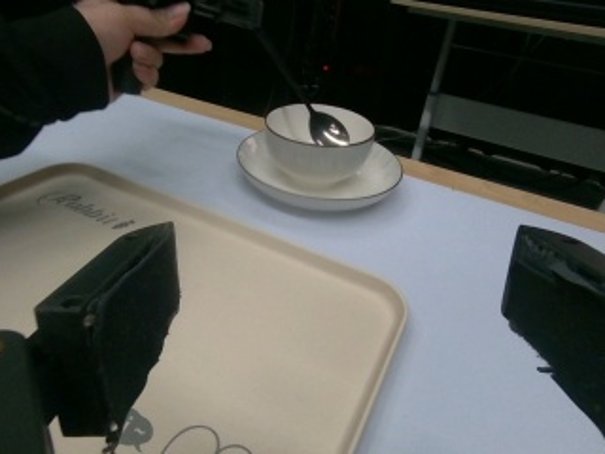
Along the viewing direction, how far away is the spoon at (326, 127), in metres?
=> 0.463m
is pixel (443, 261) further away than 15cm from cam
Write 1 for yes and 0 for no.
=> 1
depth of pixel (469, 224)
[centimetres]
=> 42.8cm
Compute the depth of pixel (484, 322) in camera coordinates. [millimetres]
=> 312mm
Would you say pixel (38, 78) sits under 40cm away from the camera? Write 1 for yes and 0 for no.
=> 1
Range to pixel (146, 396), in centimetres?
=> 23.5cm
